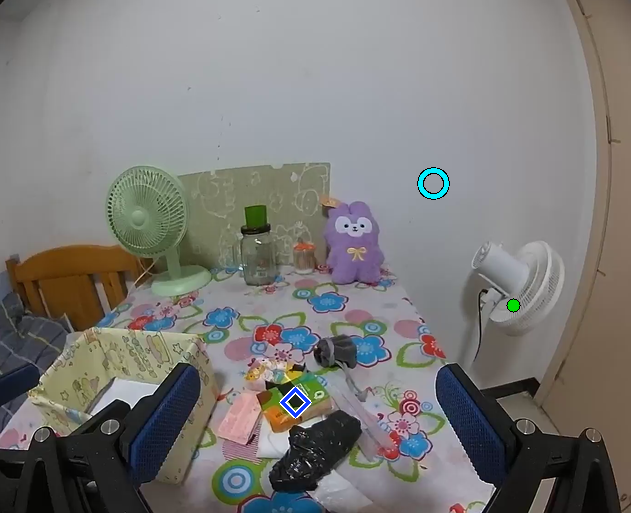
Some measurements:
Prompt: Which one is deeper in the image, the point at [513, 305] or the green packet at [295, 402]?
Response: the point at [513, 305]

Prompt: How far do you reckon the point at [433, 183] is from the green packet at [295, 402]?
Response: 69.7 cm

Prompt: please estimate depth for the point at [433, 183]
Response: 74.2 cm

